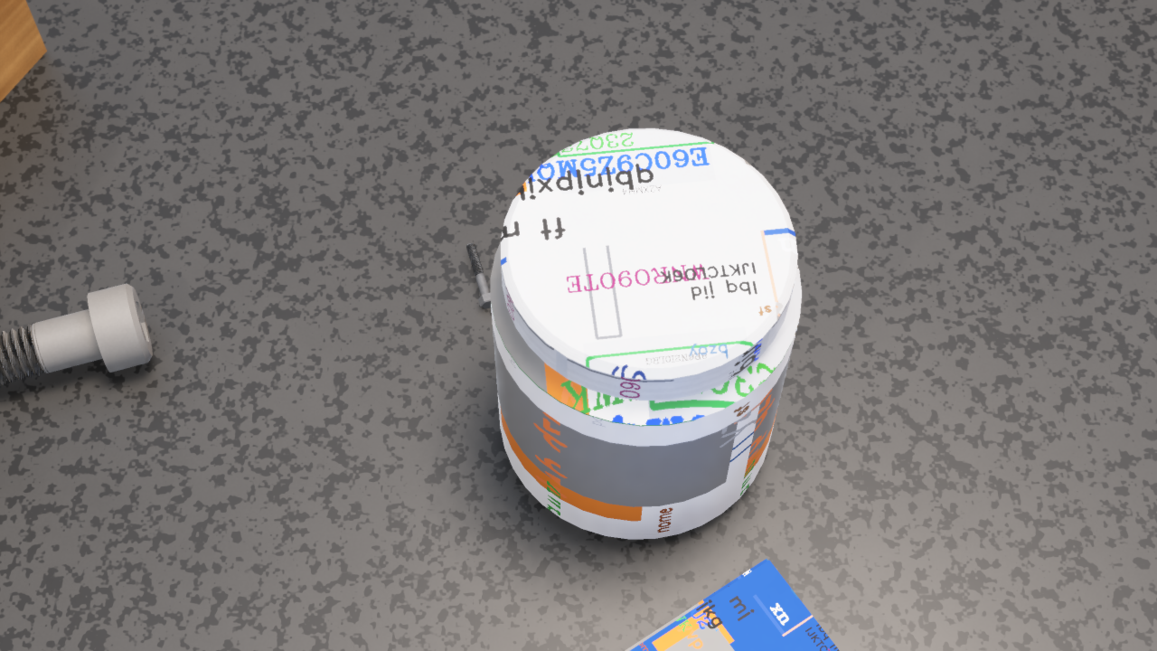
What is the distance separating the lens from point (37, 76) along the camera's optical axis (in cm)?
56.8

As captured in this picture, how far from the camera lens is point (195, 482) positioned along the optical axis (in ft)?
1.62

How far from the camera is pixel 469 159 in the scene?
55.2 centimetres

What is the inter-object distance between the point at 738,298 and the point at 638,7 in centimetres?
20.4

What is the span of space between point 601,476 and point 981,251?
0.17 m

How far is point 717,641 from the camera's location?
44.0 centimetres

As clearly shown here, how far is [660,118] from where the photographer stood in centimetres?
56.1

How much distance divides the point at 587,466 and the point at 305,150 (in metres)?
0.17

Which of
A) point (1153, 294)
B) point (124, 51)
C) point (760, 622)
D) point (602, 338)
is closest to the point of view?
point (602, 338)

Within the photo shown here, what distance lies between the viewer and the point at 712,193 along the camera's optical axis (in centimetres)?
42.6

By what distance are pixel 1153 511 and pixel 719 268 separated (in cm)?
16.9

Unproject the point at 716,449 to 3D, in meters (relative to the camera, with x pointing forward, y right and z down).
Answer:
(0.438, 0.036, 0.033)

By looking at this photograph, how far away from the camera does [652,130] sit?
1.430ft

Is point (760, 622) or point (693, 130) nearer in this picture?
point (760, 622)

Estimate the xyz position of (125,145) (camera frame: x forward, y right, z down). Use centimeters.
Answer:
(55.4, -15.0, -6.0)

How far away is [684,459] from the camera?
0.44 metres

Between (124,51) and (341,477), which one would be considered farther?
(124,51)

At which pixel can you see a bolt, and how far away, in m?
(479, 277), 0.525 m
